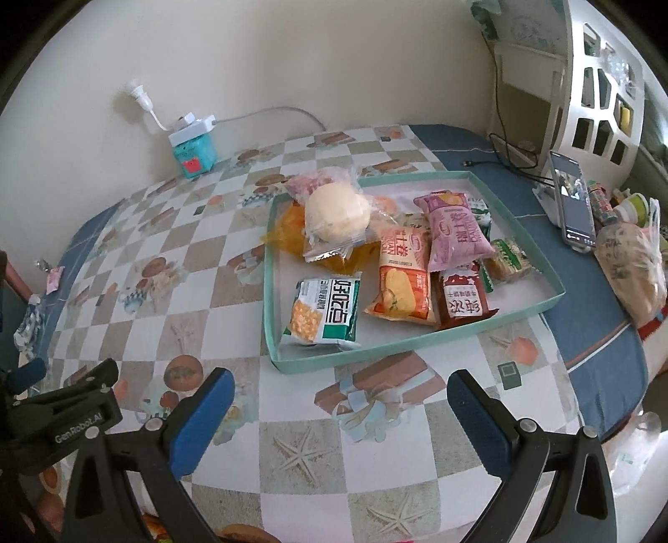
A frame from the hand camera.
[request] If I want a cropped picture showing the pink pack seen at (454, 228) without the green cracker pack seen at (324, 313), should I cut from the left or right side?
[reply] left
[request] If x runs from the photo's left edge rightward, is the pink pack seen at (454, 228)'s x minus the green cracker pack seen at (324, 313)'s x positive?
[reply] yes
